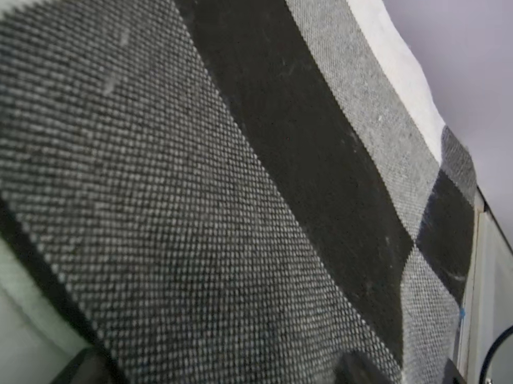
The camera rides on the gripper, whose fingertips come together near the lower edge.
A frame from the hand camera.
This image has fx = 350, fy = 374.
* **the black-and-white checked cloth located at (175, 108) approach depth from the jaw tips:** 5.0 centimeters
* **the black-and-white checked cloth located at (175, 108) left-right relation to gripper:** left
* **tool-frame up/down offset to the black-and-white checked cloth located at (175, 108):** 5.3 centimeters up
